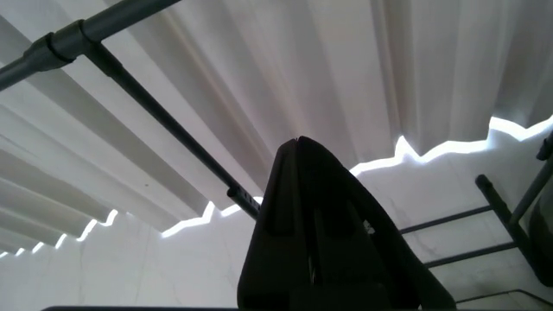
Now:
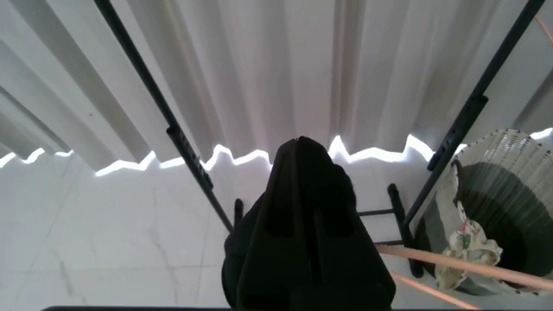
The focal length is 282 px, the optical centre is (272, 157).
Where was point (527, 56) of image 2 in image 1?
out of view
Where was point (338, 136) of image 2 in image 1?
[401, 138]
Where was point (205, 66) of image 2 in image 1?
[243, 109]
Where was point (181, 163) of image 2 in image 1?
[239, 209]
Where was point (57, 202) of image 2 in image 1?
[137, 270]
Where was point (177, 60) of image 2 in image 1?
[214, 111]
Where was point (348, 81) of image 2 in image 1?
[402, 79]
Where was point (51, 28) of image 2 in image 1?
[94, 117]
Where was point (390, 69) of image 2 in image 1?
[451, 51]
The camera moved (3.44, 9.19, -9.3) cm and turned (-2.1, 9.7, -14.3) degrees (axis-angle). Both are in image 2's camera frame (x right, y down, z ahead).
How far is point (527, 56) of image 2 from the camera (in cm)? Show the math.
Match in image 1: out of view, so can't triangulate
Depth ≈ 98.6 cm
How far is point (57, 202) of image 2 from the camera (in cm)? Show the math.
Match in image 1: (137, 270)
Lens distortion: small
Corrected for the turn = (137, 270) rotated by (2.1, -9.7, 14.3) degrees = (49, 224)
Disparity in y = 224 − 202 = 22 px
Pixels from centre = 224 − 157 = 67 px
Depth = (focal length × move down − pixels from centre × move ahead) / disparity = (282 × 9.19 − 67 × (-9.3)) / 22 = (2591.58 − (-623.1)) / 22 = 3214.68 / 22 = 146.1 cm
